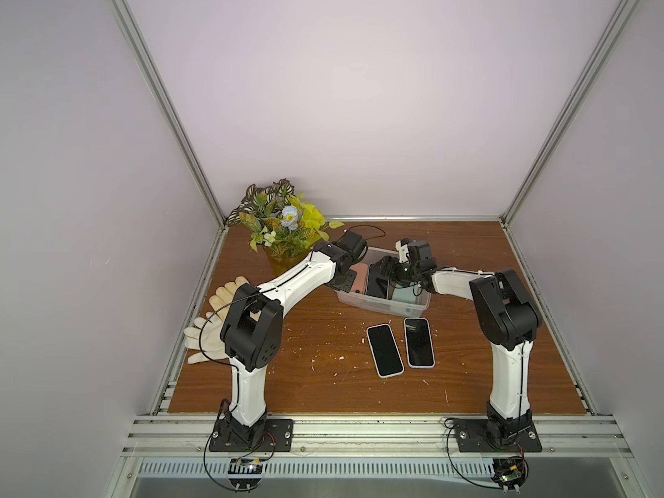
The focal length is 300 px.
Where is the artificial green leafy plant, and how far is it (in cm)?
(283, 223), 87.0 cm
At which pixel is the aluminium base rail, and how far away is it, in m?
(409, 447), 0.741 m
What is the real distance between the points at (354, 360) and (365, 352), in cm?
3.8
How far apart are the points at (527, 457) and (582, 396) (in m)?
0.264
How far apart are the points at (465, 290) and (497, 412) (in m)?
0.278
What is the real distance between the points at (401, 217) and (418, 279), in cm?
52.3
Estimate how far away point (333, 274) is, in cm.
66.6
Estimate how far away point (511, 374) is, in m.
0.597
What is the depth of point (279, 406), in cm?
82.2
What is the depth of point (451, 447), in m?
0.734
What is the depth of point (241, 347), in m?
0.515
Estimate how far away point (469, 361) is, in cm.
86.8
